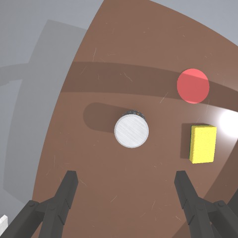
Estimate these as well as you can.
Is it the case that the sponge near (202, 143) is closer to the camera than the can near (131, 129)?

No.

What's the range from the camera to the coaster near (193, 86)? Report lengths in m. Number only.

0.416

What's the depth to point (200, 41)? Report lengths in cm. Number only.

39.8

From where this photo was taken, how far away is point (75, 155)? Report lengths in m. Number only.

0.488

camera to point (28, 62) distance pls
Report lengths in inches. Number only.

46.5

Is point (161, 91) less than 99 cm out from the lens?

Yes.

